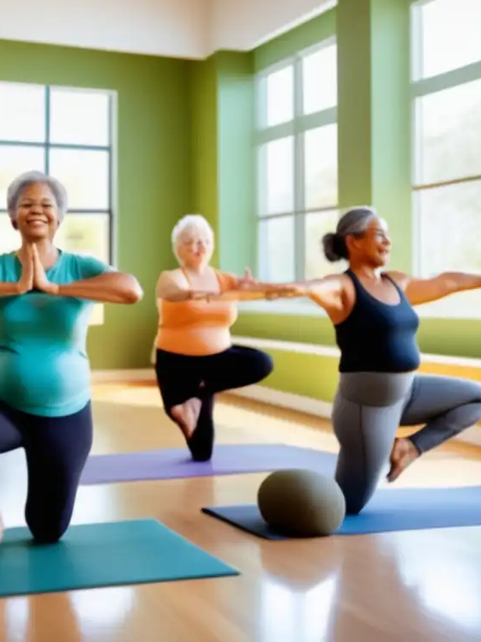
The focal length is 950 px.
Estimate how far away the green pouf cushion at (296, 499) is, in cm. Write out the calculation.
Edge pixels: (257, 503), (345, 503)
True span ≈ 30.0 cm
Span in pixels = 345 − 257 = 88 px
Distance = focal length × true span ÷ span in pixels = 950 × 30.0 ÷ 88 = 323.9 cm
